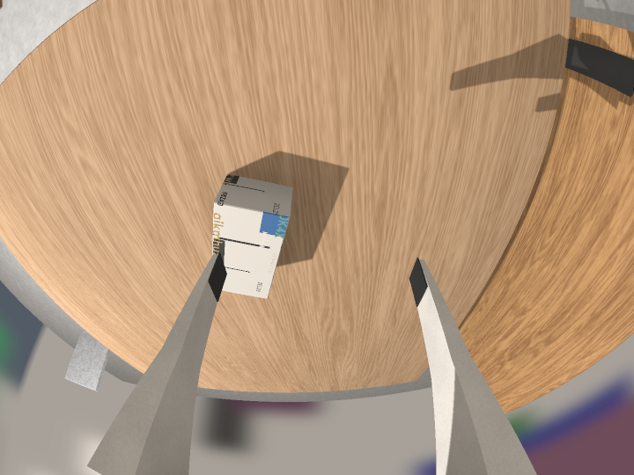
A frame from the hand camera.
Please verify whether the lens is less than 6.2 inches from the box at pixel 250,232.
No.

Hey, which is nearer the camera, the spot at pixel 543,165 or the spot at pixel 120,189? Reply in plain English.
Comparing the spot at pixel 543,165 and the spot at pixel 120,189, the smaller distance from the camera belongs to the spot at pixel 120,189.

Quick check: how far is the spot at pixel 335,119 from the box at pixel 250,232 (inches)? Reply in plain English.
The vector from the spot at pixel 335,119 to the box at pixel 250,232 has a length of 5.0 inches.

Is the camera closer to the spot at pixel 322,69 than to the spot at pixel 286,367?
Yes.

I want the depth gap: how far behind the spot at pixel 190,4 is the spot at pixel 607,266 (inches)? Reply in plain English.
From the camera, the spot at pixel 607,266 is more distant than the spot at pixel 190,4 by 3.5 inches.

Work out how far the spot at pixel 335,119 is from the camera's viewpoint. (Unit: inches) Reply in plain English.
The range from the camera to the spot at pixel 335,119 is 8.5 inches.

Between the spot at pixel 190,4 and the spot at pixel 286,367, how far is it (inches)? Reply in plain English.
Between the spot at pixel 286,367 and the spot at pixel 190,4, the distance is 27.3 inches.

